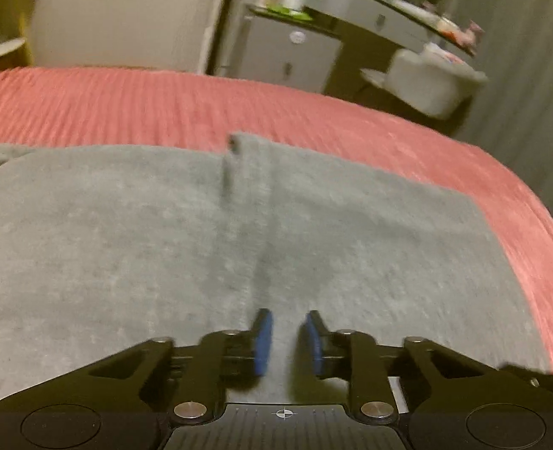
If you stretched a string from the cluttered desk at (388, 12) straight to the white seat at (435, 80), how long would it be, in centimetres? 41.3 cm
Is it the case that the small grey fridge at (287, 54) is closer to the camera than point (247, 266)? No
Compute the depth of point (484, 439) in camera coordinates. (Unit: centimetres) 4.1 cm
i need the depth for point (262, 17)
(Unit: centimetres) 119.0 cm
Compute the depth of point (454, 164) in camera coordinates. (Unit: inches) 19.0 in
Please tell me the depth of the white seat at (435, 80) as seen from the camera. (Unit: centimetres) 122.6 cm
